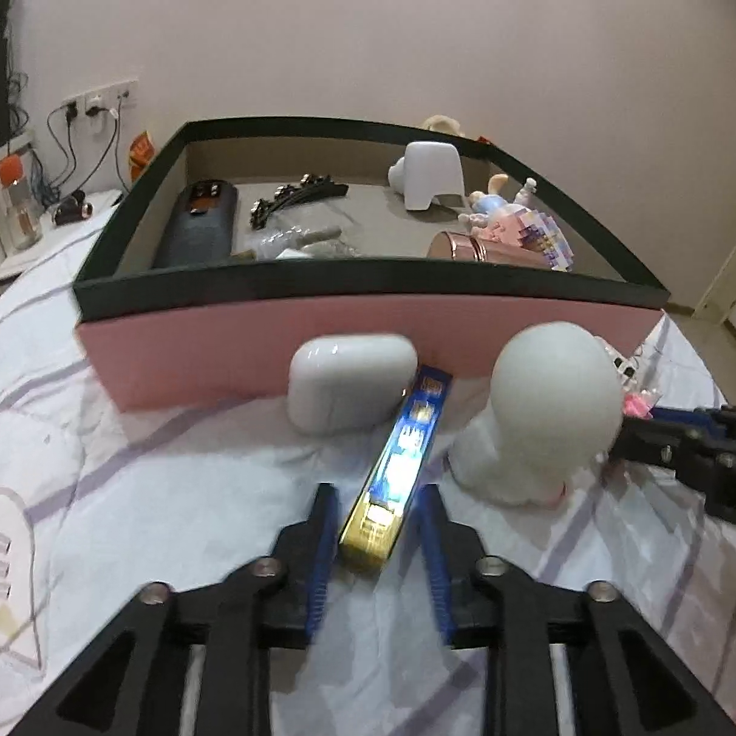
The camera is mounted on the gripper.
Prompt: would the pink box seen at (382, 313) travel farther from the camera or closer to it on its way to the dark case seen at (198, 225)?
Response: farther

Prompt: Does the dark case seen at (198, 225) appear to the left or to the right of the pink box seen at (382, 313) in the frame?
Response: left

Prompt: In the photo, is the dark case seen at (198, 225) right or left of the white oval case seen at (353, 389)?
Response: left

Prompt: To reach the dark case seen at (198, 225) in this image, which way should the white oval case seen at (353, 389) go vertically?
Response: up

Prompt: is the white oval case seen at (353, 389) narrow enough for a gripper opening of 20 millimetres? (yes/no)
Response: no

